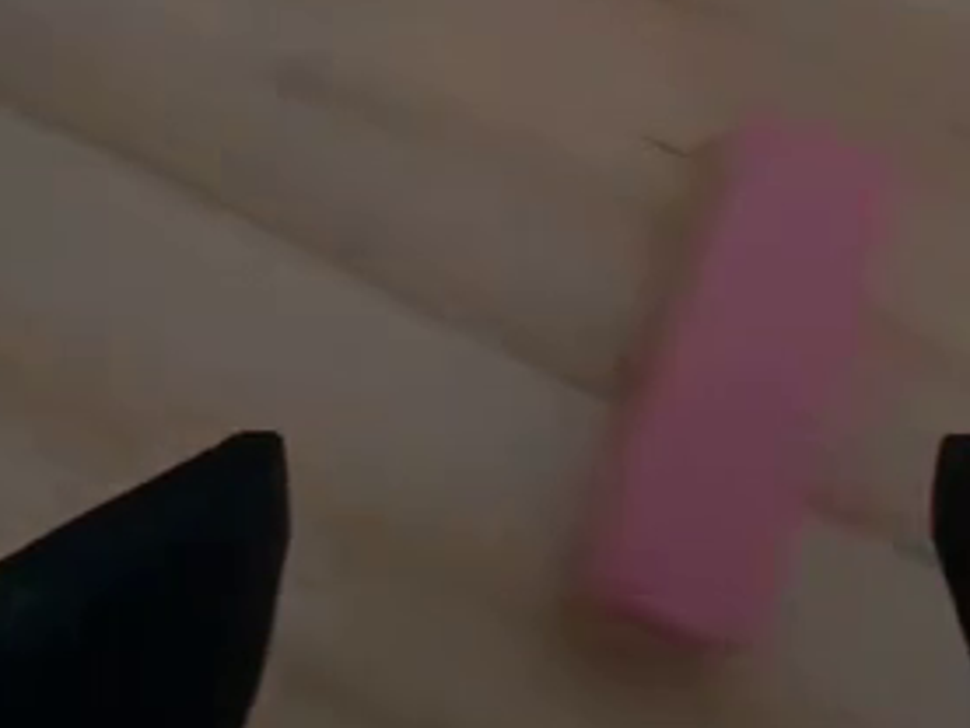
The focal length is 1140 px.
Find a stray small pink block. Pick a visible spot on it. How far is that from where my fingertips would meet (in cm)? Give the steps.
Where the fingertips would meet: at (620, 472), depth ≈ 10.9 cm
Stray small pink block: at (716, 463), depth ≈ 15.1 cm
Ahead = object depth − fingertip depth = 15.1 − 10.9 = 4.2 cm
Right of the fingertips ≈ 1.7 cm
Down from the fingertips ≈ 0.6 cm
Distance = √(ahead² + right² + down²) = √(4.2² + 1.7² + 0.6²) = 4.6 cm
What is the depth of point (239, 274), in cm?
16.5
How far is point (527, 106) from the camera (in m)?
0.175
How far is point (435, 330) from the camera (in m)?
0.165
